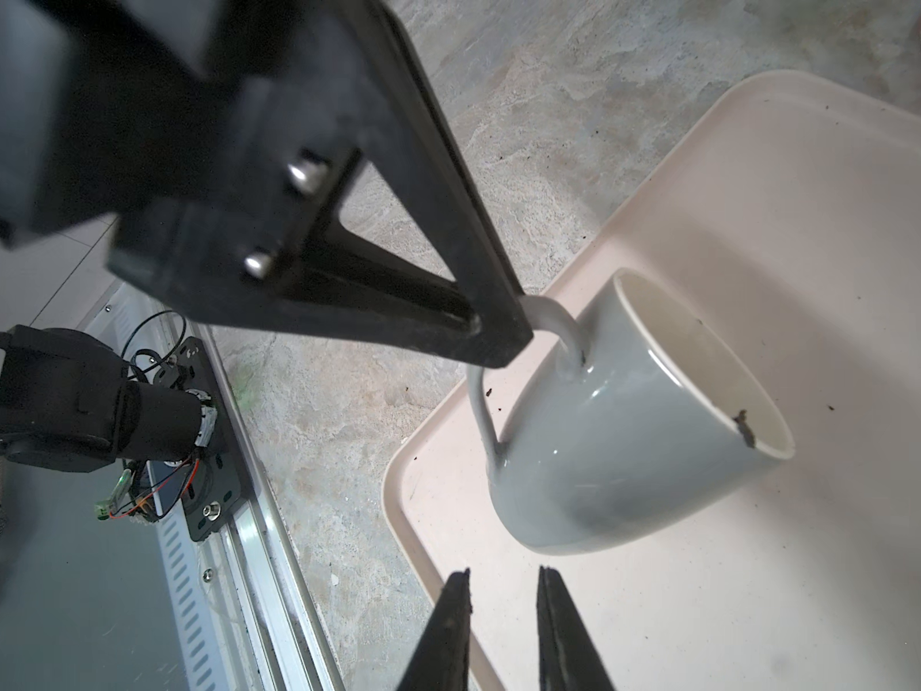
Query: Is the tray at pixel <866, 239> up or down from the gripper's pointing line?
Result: It's up in the gripper's frame.
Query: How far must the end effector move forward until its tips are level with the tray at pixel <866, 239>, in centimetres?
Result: 15.8 cm from the fingertips.
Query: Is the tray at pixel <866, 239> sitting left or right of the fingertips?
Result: It's right for the tray at pixel <866, 239>.
